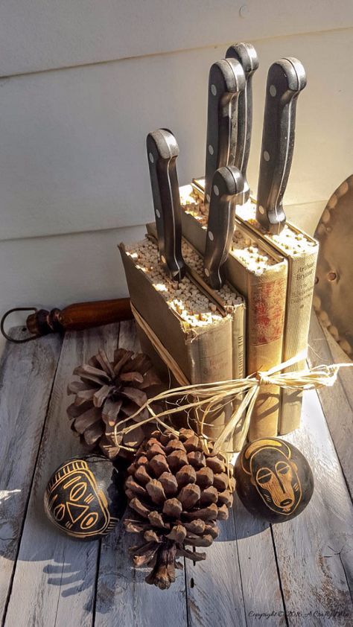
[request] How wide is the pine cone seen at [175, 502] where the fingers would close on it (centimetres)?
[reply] About 6.9 centimeters.
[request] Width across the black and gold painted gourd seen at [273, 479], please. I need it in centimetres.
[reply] About 5.3 centimeters across.
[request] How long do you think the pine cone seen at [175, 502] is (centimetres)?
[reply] 10.8 centimeters end to end.
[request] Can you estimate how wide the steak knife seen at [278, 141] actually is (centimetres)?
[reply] Best guess: 2.0 centimeters.
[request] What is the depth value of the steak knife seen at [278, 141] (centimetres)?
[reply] I'd estimate 47.1 centimeters.
